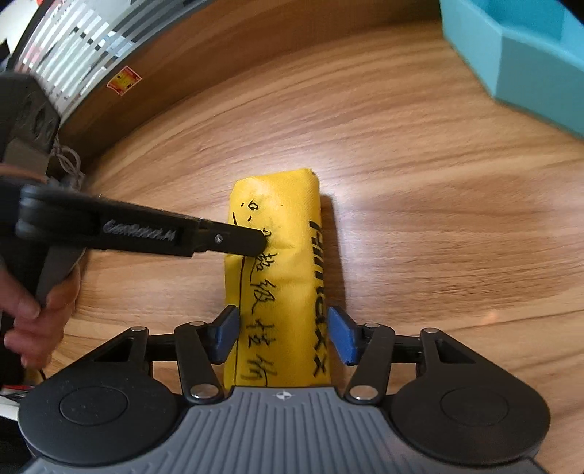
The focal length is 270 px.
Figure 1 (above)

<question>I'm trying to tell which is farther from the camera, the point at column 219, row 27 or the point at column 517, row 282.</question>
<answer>point at column 219, row 27</answer>
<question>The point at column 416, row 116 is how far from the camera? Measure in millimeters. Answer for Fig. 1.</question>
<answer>224</answer>
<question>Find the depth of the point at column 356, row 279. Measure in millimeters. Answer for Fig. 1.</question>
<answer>205</answer>
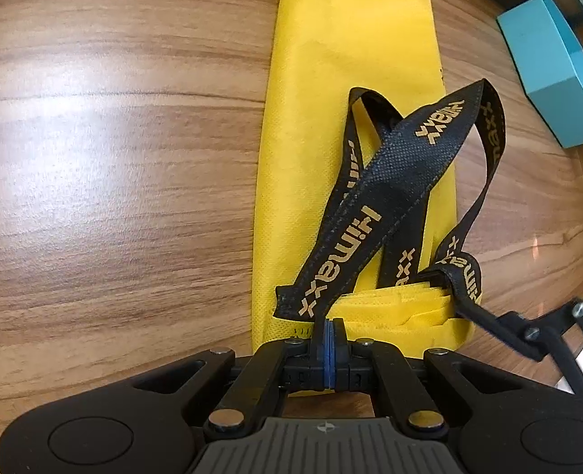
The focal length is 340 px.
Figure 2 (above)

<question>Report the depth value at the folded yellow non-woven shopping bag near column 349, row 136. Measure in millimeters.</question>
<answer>179</answer>
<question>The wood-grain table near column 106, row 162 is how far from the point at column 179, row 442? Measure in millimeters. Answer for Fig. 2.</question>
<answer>136</answer>
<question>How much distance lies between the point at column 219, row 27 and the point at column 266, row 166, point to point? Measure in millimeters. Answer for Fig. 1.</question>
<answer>254</answer>
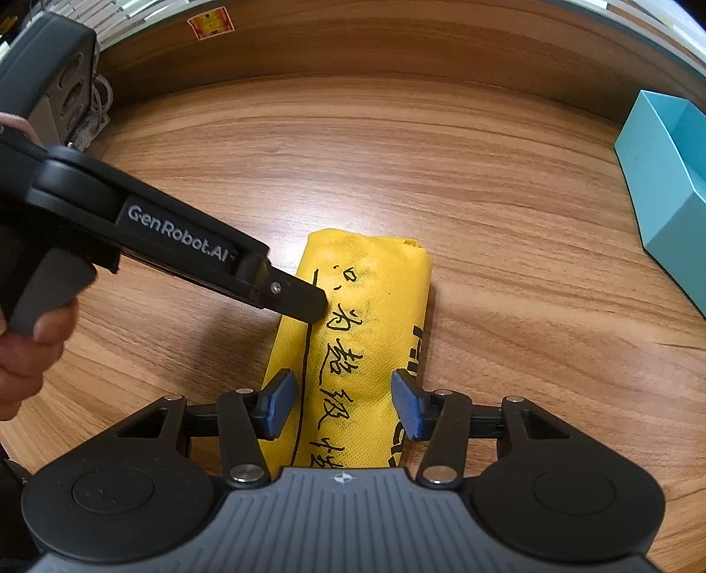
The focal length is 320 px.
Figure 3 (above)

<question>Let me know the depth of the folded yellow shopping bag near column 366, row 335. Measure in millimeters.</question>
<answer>172</answer>
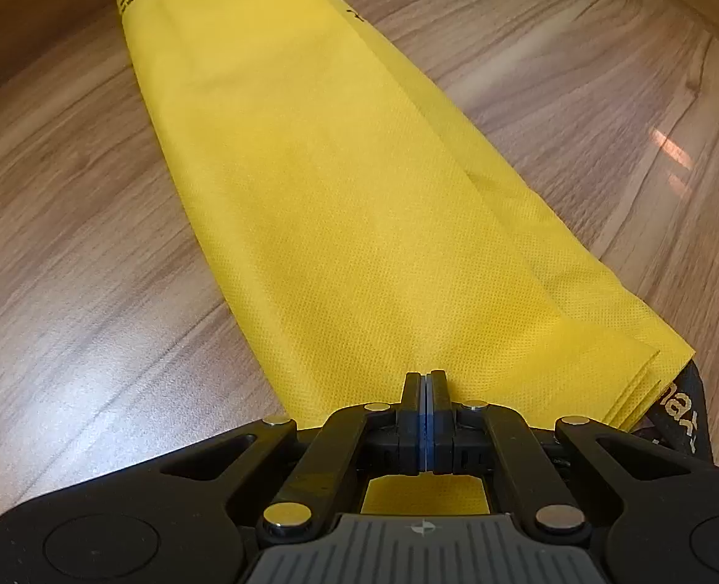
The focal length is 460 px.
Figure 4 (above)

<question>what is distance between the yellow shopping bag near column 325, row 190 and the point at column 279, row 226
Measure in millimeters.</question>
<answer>22</answer>
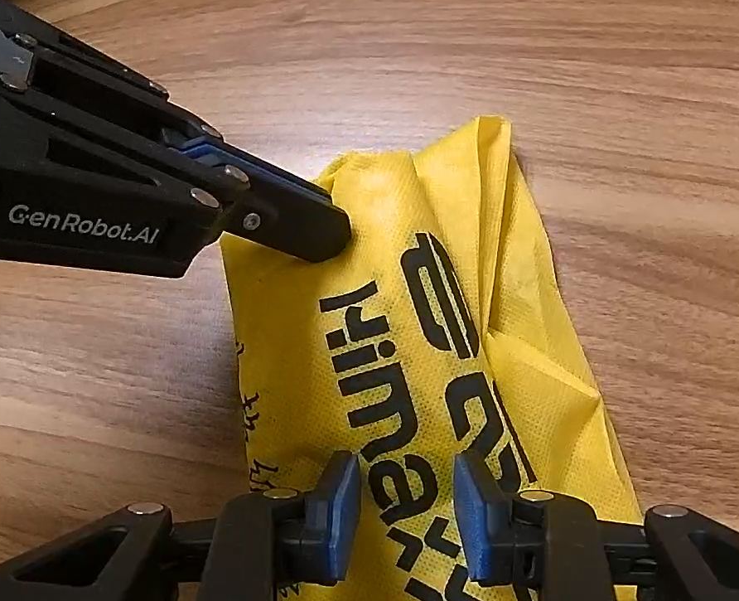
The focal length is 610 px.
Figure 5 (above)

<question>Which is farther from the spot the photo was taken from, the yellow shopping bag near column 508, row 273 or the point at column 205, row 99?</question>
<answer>point at column 205, row 99</answer>
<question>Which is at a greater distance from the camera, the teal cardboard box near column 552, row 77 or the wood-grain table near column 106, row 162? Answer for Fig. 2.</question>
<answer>teal cardboard box</answer>
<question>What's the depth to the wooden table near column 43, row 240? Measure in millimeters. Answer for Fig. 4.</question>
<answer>179</answer>
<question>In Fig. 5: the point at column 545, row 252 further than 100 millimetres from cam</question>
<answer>Yes</answer>
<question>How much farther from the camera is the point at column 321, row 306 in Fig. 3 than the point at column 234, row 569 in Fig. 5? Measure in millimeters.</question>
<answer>101</answer>
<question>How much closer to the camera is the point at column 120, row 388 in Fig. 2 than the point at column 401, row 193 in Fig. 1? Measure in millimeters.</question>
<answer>143</answer>
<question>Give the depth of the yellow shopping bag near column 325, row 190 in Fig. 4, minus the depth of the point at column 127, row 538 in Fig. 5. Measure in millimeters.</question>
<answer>92</answer>
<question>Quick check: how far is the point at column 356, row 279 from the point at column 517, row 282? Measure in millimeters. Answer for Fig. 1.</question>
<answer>133</answer>
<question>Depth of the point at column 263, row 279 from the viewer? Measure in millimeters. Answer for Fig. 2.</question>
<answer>163</answer>
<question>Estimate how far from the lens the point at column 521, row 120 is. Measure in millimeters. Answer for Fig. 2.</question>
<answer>325</answer>
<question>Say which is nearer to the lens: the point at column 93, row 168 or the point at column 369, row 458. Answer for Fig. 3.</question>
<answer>point at column 93, row 168</answer>
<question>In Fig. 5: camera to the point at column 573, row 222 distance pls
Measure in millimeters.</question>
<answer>229</answer>
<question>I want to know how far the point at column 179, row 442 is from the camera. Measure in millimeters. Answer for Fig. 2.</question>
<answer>53</answer>
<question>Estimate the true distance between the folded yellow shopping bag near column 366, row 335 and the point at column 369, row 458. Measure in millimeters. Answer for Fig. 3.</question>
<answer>63</answer>
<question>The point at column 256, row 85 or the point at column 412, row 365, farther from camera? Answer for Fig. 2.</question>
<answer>point at column 256, row 85</answer>
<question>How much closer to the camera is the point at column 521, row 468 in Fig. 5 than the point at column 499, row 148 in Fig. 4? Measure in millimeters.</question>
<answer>56</answer>
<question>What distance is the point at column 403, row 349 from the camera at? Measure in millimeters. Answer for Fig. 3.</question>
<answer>174</answer>
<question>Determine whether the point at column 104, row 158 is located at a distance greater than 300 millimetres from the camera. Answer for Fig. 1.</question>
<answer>Yes</answer>
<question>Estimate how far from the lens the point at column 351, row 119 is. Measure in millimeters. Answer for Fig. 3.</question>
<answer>309</answer>
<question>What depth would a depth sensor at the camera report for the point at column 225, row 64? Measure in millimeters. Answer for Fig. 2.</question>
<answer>175</answer>
